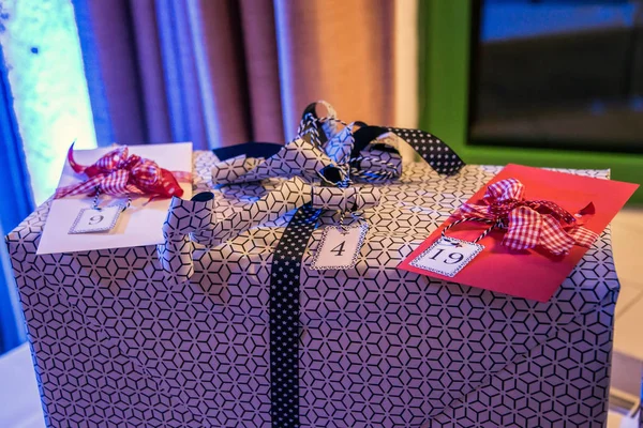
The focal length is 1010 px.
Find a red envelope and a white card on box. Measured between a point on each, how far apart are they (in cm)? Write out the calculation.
Red envelope: at (531, 261), depth ~ 63.5 cm
White card on box: at (130, 219), depth ~ 71.1 cm
Gap across the image ~ 26.7 cm
Depth gap = 71.1 - 63.5 = 7.6 cm
Total distance = sqrt(gap across the image**2 + depth gap**2) = sqrt(26.7**2 + 7.6**2) = 27.8 cm
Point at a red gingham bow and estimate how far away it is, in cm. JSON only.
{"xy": [528, 219], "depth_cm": 65.6}
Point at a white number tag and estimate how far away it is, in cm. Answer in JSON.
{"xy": [447, 256], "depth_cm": 64.4}
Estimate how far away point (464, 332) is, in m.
0.64
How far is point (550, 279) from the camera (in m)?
0.62
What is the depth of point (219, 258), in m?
0.67
